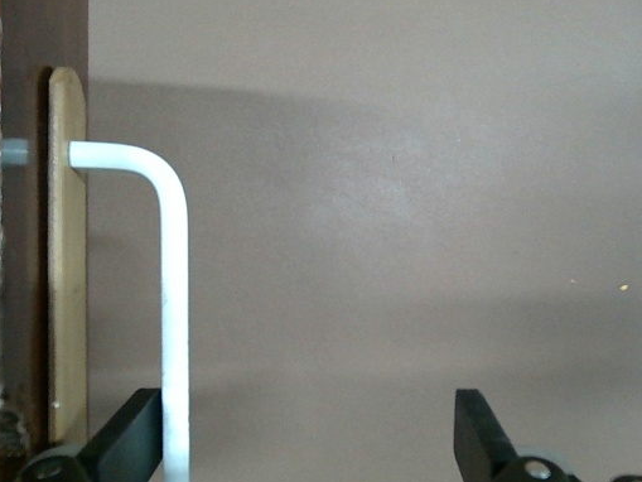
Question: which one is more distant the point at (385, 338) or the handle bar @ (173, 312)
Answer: My answer is the point at (385, 338).

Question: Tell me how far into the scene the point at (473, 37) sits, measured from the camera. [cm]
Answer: 34.0 cm or so.

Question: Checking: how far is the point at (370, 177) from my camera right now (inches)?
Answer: Approximately 12.6 in.

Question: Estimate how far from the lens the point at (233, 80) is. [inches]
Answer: Its depth is about 12.0 in.

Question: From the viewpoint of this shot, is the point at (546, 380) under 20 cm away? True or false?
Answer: false

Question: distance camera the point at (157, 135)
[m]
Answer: Close to 0.293 m.

